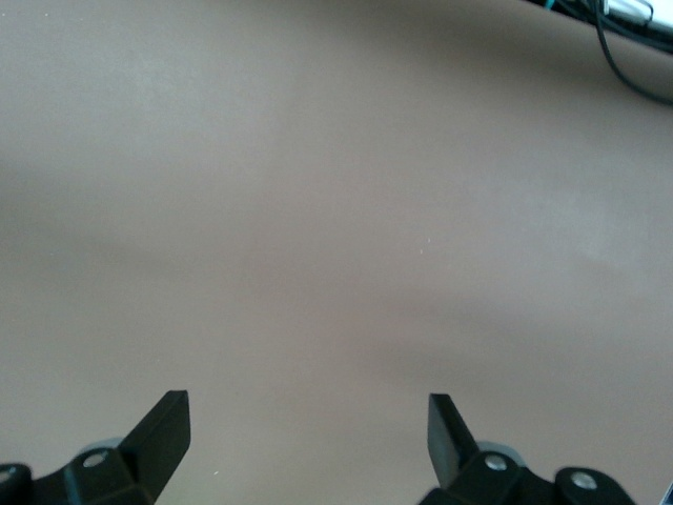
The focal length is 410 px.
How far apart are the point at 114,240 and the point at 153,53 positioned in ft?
0.863

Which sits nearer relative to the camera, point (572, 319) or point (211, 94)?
point (211, 94)

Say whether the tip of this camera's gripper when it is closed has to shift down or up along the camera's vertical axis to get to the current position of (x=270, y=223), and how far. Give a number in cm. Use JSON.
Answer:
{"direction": "up", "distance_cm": 10.3}

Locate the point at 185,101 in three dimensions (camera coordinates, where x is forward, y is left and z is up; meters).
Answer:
(0.550, 0.209, 0.208)

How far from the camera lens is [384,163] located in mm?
566

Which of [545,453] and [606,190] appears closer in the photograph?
[606,190]

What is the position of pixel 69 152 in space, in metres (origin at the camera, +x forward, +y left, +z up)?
(0.559, 0.373, 0.142)

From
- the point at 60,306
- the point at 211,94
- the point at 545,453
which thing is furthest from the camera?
the point at 545,453

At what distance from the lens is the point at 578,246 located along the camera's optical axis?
1.923 feet

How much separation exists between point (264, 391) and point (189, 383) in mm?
114

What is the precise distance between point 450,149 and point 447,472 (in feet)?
1.653

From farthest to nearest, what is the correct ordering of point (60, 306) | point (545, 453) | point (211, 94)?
point (545, 453) → point (60, 306) → point (211, 94)

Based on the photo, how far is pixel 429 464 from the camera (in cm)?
64.1

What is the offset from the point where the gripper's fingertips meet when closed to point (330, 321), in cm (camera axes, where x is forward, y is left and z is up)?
(43.9, 0.2, -4.0)

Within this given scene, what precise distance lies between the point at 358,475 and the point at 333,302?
0.287 m

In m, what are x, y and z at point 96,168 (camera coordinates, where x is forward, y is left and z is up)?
(0.563, 0.339, 0.119)

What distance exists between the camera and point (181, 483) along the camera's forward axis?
64.6cm

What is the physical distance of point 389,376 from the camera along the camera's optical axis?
2.024ft

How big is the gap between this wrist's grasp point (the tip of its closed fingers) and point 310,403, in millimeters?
492

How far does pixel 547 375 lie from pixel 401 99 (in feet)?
1.521

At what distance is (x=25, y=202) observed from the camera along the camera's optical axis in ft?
1.868

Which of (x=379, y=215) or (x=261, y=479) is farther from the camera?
(x=261, y=479)

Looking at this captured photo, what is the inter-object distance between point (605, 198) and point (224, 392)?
0.629 meters

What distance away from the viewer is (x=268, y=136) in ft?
1.834

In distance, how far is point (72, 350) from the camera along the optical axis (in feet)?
1.990

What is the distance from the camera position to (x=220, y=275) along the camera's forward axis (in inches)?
23.27

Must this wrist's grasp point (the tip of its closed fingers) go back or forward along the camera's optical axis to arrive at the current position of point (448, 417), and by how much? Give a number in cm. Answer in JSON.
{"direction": "back", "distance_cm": 3.7}
